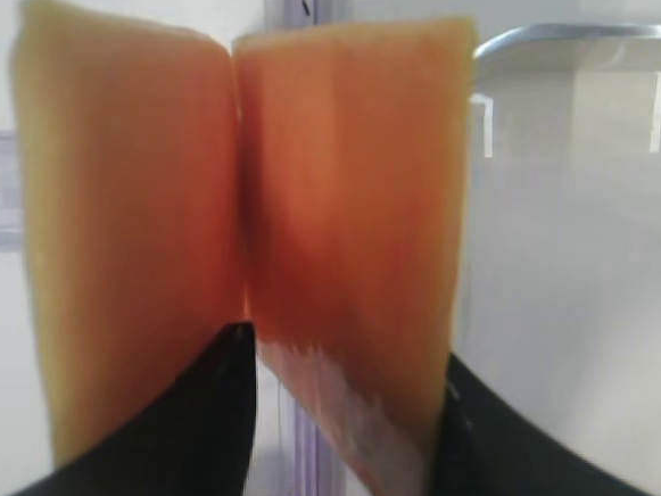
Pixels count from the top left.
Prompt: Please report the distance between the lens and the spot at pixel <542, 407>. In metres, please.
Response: Depth: 0.183 m.

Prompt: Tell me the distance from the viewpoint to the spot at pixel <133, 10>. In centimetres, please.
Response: It's about 14.5 cm away.

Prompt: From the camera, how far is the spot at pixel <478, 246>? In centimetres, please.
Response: 16.6 cm, roughly.

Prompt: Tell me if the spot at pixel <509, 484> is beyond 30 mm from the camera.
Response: yep

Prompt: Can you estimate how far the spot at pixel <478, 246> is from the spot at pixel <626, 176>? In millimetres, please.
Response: Around 44 mm.

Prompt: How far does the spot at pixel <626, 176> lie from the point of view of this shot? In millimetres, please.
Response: 158 mm.

